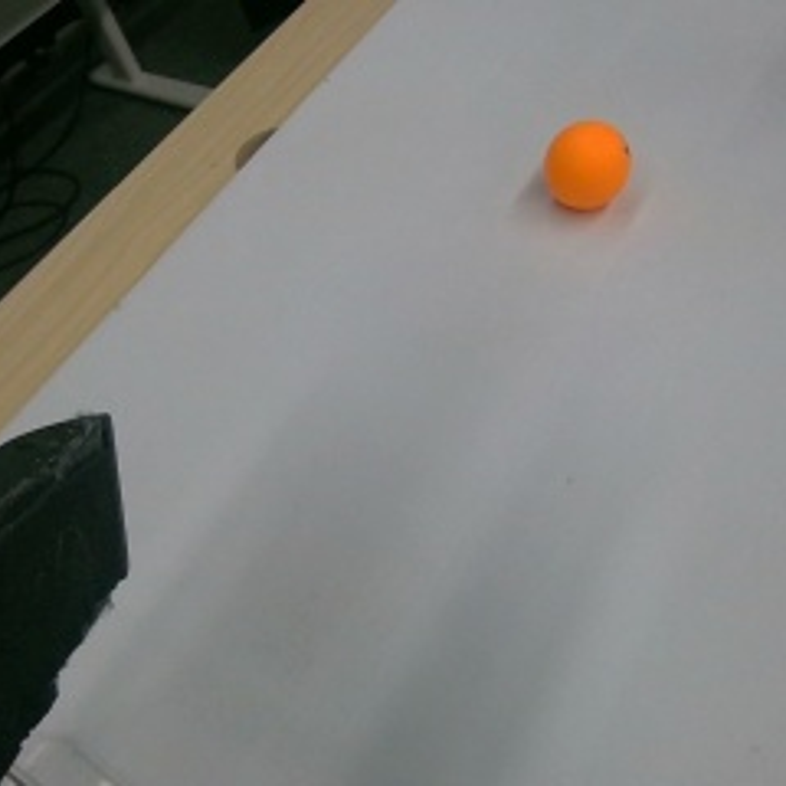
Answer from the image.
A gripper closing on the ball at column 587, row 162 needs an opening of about 3.9 centimetres.
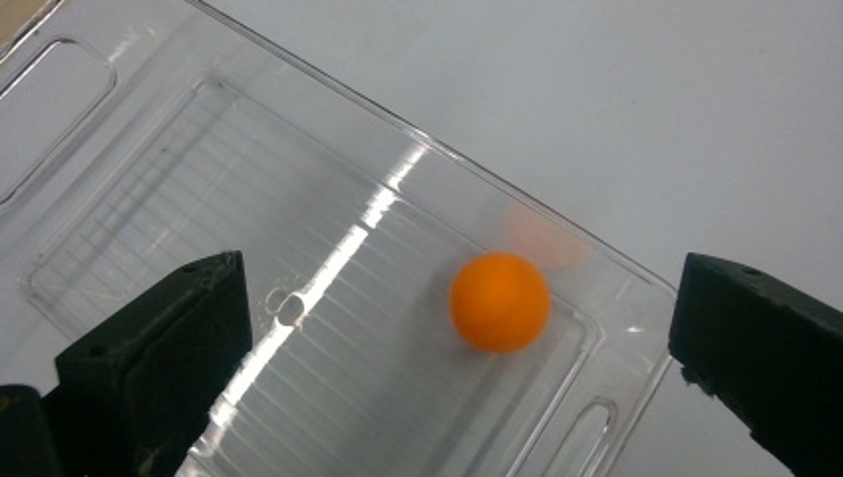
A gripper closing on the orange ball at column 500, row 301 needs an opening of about 3.9 centimetres.
